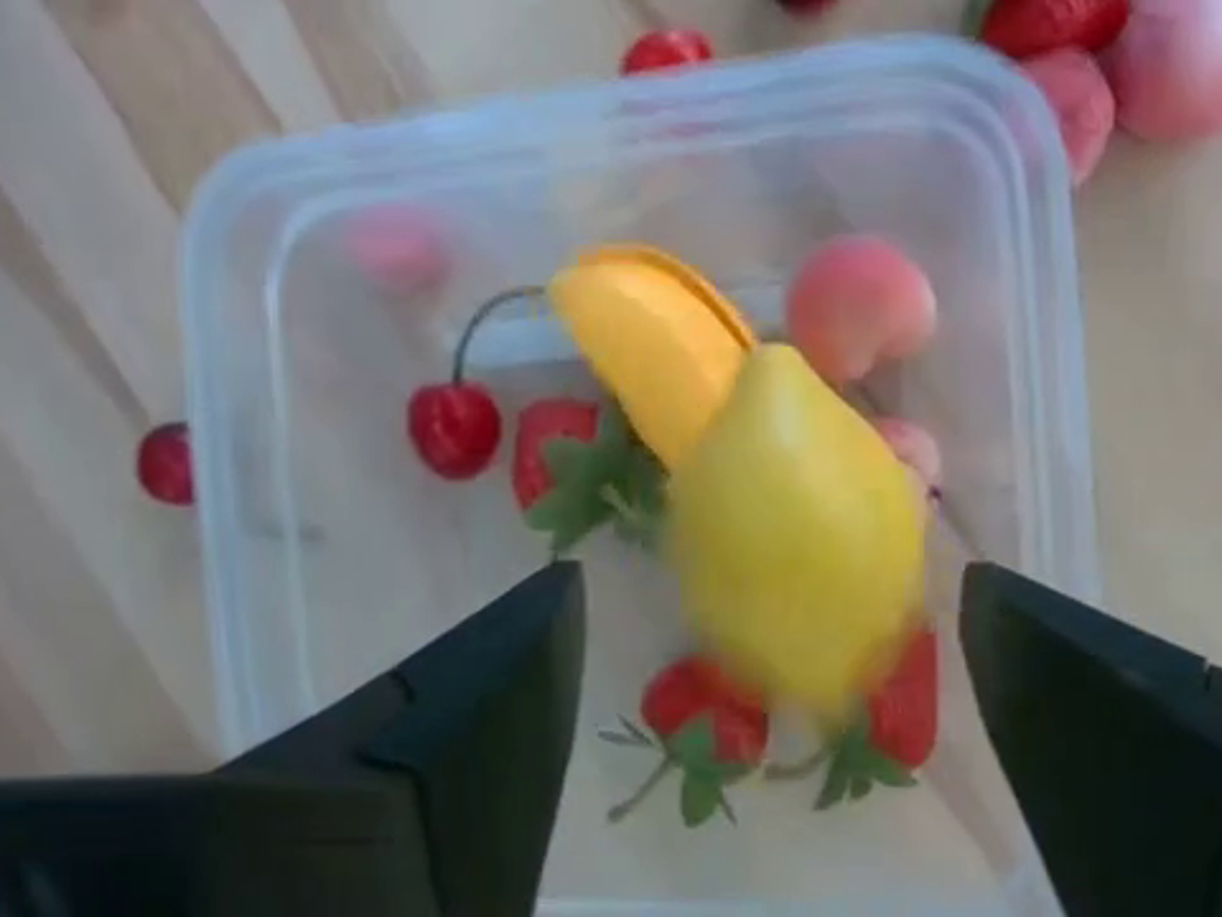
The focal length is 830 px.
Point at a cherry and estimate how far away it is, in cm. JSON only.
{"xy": [164, 449], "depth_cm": 22.7}
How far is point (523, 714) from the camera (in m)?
0.077
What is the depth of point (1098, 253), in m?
0.198
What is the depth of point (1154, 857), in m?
0.070
